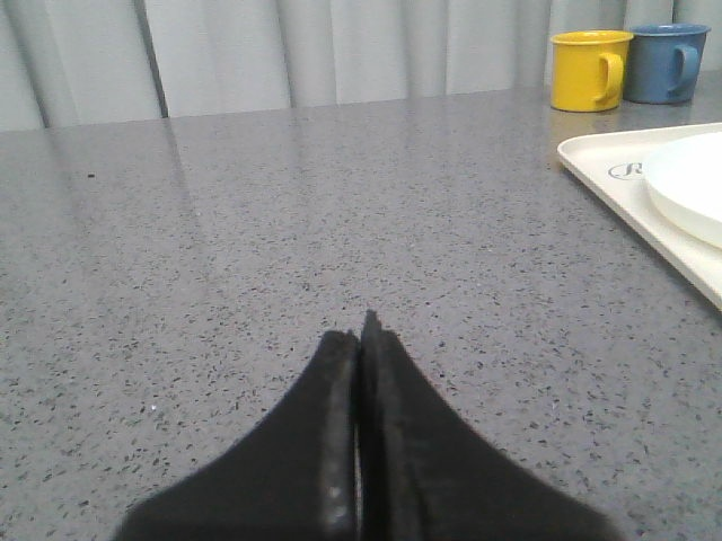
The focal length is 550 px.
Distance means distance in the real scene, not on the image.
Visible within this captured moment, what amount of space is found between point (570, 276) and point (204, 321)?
184 mm

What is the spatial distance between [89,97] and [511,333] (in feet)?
2.025

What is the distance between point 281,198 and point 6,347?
20.2 centimetres

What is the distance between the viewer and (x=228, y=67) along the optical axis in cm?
65.8

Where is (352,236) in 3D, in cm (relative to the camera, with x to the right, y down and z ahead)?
(-0.6, -0.6, 34.5)

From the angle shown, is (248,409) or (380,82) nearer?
(248,409)

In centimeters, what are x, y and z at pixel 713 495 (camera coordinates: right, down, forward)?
(10.5, 7.4, 16.5)

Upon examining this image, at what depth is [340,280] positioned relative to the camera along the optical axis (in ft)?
0.973

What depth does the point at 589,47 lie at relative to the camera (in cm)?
52.7

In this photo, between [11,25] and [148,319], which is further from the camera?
[11,25]

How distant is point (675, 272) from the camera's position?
27.8cm

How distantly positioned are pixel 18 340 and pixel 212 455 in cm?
13.8

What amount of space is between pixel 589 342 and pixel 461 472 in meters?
0.186

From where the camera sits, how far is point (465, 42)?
66.4 centimetres

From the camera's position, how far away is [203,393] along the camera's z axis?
0.224 meters

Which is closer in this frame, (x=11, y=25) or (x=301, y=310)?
(x=301, y=310)

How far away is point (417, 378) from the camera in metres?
0.097

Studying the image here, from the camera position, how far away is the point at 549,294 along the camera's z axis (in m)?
0.268

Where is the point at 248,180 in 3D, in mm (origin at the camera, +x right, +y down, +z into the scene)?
(-93, -53, 455)

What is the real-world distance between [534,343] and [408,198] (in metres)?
0.179

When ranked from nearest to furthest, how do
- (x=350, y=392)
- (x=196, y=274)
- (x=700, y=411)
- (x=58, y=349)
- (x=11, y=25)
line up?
(x=350, y=392) < (x=700, y=411) < (x=58, y=349) < (x=196, y=274) < (x=11, y=25)

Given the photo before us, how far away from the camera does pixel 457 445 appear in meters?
0.075

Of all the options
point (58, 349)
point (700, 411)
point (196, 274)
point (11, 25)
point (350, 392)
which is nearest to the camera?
point (350, 392)
